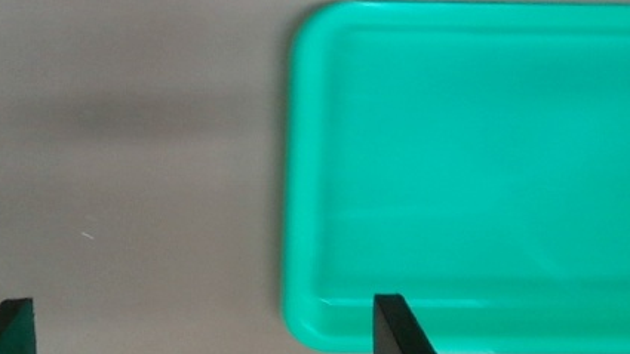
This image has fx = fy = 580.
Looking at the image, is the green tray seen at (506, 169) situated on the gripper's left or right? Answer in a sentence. That's right.
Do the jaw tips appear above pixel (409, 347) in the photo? Yes.
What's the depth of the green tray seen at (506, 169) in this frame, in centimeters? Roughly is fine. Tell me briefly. Somewhere near 41 cm.
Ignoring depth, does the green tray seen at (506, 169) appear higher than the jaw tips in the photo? Yes.
